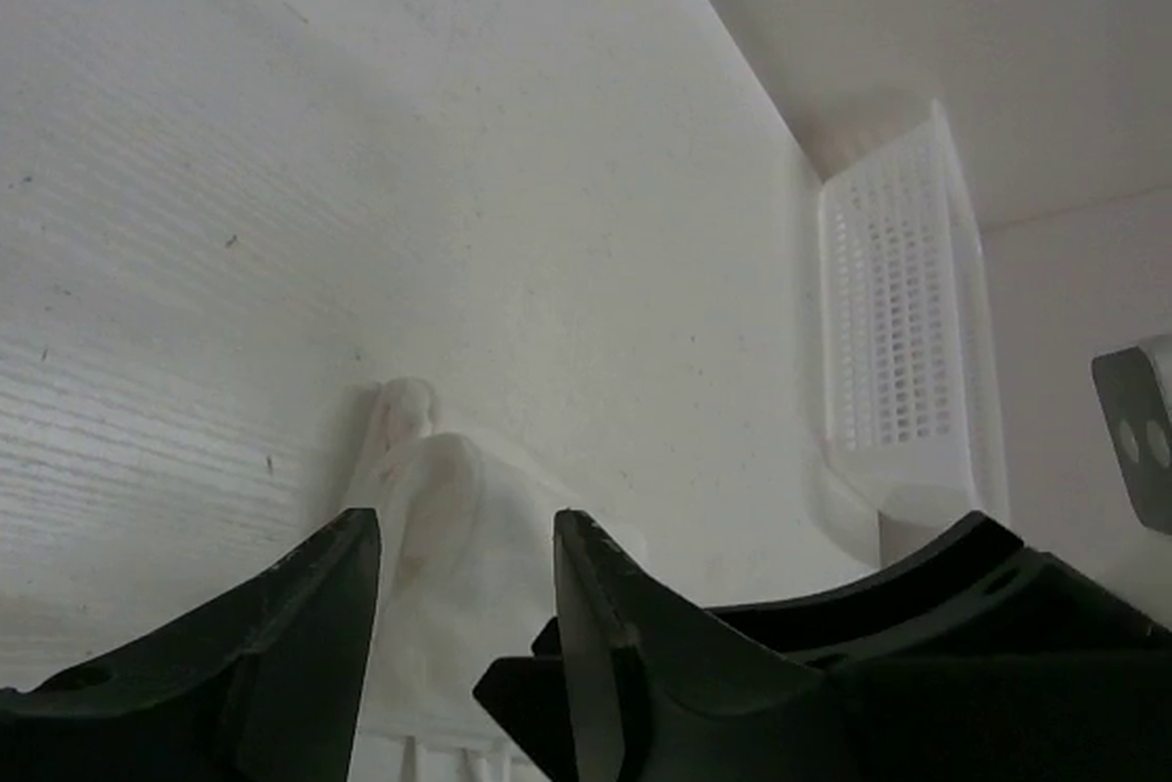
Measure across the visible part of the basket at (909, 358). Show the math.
Real size ~ 32.5 cm
Edge pixels: (887, 145), (922, 524)
Size in pixels = sqrt((922 - 887)**2 + (524 - 145)**2) = 381 px
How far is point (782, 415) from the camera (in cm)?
58.4
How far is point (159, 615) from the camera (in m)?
0.203
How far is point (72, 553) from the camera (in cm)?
18.8
